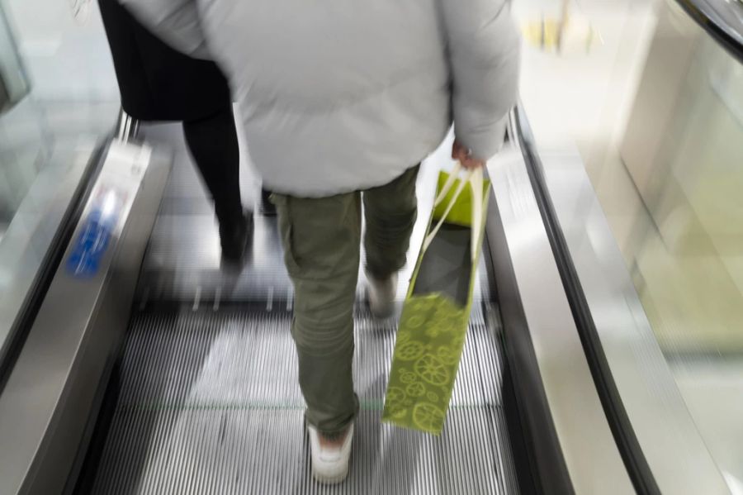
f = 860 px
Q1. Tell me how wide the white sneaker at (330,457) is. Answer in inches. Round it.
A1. 3 inches wide.

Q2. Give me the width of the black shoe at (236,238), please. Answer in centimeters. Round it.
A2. It measures about 9 centimeters.

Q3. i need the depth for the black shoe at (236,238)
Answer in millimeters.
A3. About 2390 millimeters from the camera.

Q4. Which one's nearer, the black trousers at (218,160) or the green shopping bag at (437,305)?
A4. The green shopping bag is closer to the camera.

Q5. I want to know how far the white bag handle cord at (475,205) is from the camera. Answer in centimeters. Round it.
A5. It's 167 centimeters away.

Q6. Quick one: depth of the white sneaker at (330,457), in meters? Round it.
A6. Roughly 1.91 meters from the viewpoint.

